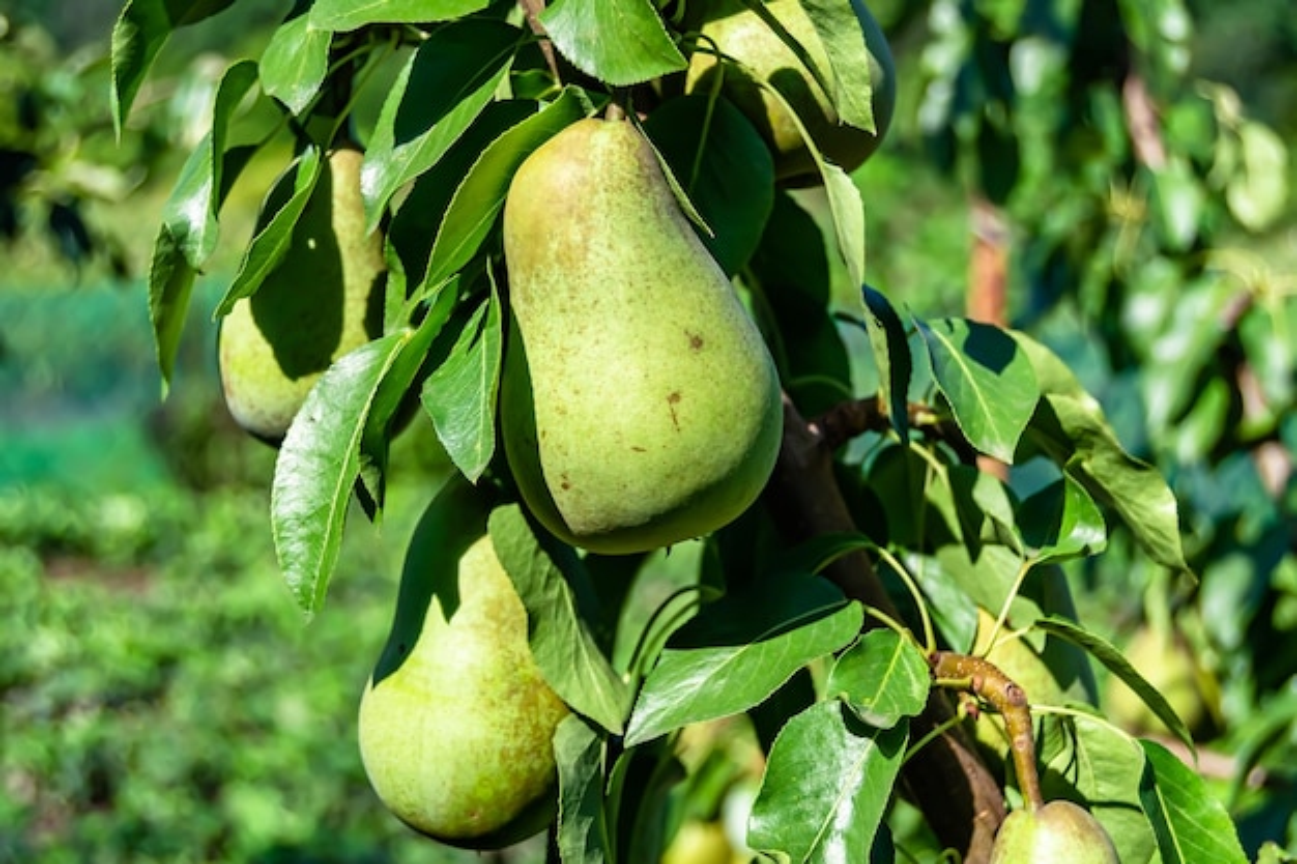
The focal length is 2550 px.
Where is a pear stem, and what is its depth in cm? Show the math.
Location: (1003, 705)
Edge pixels: (952, 651), (1043, 804)
Span in pixels = √((1043 − 952)² + (804 − 651)²) = 178 px
Physical span ≈ 4.6 cm
Depth = focal length × physical span ÷ span in pixels = 2550 × 4.6 ÷ 178 = 65.9 cm
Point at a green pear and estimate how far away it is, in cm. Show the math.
Location: (626, 355)
Edge pixels: (577, 123), (668, 541)
Span in pixels = √((668 − 577)² + (541 − 123)²) = 428 px
Physical span ≈ 10.8 cm
Depth = focal length × physical span ÷ span in pixels = 2550 × 10.8 ÷ 428 = 64.3 cm
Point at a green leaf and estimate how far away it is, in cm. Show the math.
Location: (324, 469)
Edge pixels: (293, 595), (361, 347)
Span in pixels = √((361 − 293)² + (595 − 347)²) = 257 px
Physical span ≈ 6.8 cm
Depth = focal length × physical span ÷ span in pixels = 2550 × 6.8 ÷ 257 = 67.5 cm
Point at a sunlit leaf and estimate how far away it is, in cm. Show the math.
Location: (558, 624)
Edge pixels: (498, 508), (614, 732)
Span in pixels = √((614 − 498)² + (732 − 508)²) = 252 px
Physical span ≈ 7.0 cm
Depth = focal length × physical span ÷ span in pixels = 2550 × 7.0 ÷ 252 = 70.8 cm
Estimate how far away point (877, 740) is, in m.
0.659
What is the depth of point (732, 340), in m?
0.647
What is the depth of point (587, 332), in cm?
64.4
